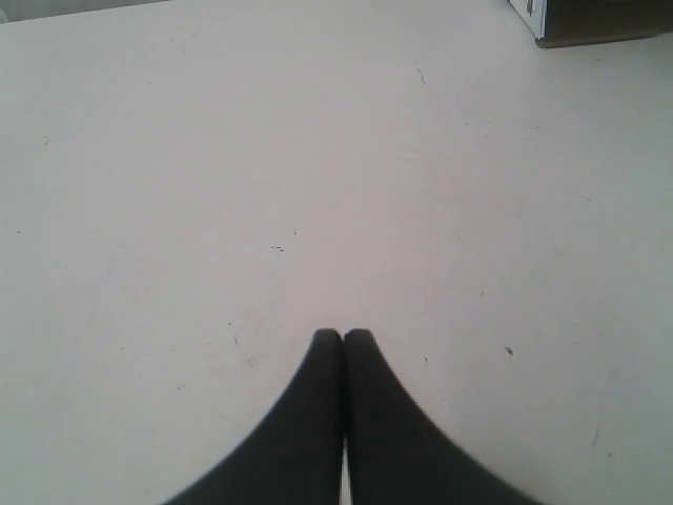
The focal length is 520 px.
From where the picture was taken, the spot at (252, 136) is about 41 cm away.
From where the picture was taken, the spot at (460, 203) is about 33 cm away.
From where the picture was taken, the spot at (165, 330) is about 29 cm away.
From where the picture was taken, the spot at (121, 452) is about 24 cm away.
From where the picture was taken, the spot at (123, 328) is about 29 cm away.
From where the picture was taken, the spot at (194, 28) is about 58 cm away.
